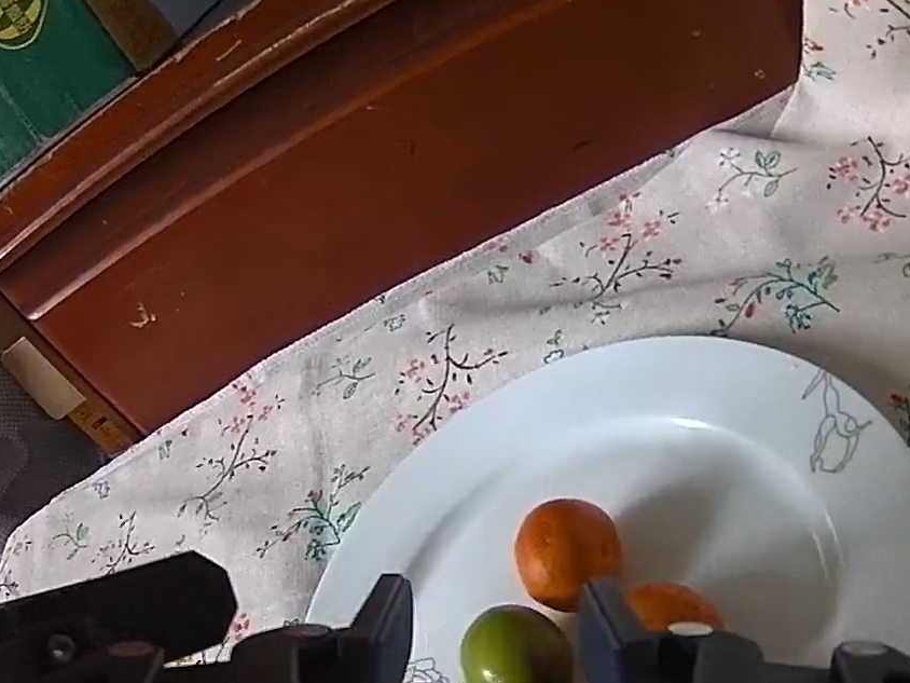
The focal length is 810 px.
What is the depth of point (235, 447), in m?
0.385
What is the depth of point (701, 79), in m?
0.326
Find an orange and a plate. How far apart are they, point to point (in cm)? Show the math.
Orange: pixel (566, 540), depth ≈ 22.0 cm
Plate: pixel (746, 477), depth ≈ 23.6 cm
Gap in the image plane ≈ 5.9 cm
Depth gap = 23.6 - 22.0 = 1.6 cm
Straight-line distance = sqrt(gap in the image plane^2 + depth gap^2) = sqrt(5.9^2 + 1.6^2) = 6.1 cm
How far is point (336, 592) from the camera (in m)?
0.275
